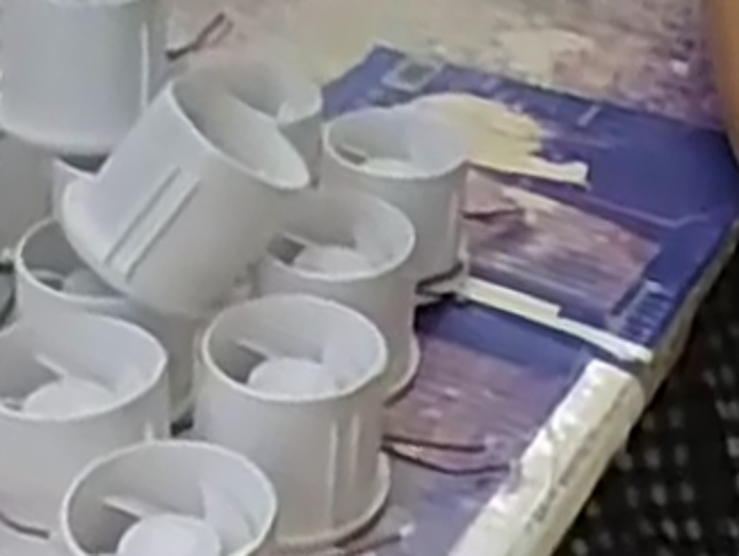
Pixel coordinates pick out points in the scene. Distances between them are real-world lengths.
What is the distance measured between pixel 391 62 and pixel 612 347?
0.731 ft

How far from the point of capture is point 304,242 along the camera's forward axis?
512 mm

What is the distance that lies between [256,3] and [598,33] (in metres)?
0.165

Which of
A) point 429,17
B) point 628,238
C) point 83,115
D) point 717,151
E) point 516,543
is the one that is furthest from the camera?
point 429,17

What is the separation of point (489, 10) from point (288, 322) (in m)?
0.353

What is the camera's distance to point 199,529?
0.402m

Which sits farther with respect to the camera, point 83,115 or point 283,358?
point 83,115

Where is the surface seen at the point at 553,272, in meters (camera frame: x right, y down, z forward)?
(0.067, -0.002, 0.574)

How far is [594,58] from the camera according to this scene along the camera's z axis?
72.9 centimetres

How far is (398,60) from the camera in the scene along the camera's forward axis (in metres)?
0.714

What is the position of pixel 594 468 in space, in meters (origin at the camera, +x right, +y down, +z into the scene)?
(0.070, 0.060, 0.496)

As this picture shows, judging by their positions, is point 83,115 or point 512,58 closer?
point 83,115

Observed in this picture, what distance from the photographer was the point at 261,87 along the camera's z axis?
1.928 feet

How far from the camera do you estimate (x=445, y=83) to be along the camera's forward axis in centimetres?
69.5

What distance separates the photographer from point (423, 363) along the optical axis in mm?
523

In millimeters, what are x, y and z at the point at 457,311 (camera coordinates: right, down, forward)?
(30, 11, 547)

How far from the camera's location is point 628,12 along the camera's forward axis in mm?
776

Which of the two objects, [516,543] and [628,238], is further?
[628,238]

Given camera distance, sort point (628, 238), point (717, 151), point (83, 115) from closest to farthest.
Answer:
point (83, 115) → point (628, 238) → point (717, 151)

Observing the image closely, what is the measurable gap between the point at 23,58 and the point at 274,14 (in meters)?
0.253

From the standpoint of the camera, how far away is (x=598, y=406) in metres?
0.510

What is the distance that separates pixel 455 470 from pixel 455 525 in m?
0.020
